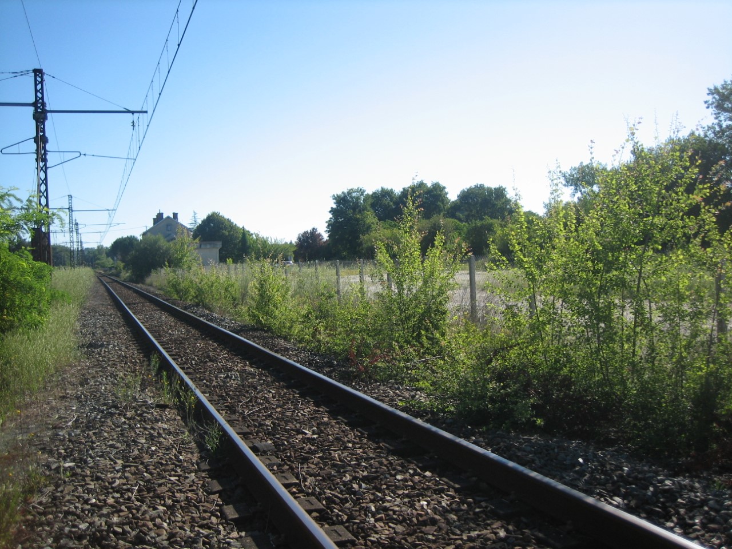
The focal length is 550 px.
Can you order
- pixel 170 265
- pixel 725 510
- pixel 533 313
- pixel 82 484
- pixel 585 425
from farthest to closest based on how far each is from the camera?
pixel 170 265
pixel 533 313
pixel 585 425
pixel 82 484
pixel 725 510

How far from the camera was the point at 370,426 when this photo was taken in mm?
6145

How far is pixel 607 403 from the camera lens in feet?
18.9

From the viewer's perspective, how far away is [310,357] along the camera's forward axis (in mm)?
10625

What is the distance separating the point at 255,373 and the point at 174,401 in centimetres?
190

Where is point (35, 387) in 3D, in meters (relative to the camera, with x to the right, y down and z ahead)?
(-4.90, 1.67, 8.22)

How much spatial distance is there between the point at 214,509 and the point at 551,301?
4351mm

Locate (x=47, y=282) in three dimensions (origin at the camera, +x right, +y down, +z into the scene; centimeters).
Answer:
(-783, 19, 1362)

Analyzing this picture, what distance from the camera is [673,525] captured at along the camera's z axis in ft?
11.8

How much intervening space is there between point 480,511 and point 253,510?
166 centimetres

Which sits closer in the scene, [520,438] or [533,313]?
[520,438]

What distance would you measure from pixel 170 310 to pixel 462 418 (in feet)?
60.0

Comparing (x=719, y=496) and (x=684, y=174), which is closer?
(x=719, y=496)

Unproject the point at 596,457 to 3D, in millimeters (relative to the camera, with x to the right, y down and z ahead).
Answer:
(1961, 1557, 4723)

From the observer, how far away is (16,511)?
4.07m

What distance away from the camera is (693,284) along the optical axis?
5586mm

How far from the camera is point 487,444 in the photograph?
5.24 meters

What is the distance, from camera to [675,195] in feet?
18.5

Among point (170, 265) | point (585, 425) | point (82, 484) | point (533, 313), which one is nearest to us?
point (82, 484)

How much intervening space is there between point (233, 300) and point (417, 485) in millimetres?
19971

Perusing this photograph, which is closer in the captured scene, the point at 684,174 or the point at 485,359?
the point at 684,174

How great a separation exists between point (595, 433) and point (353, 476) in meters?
2.54

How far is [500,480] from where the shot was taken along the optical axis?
432cm
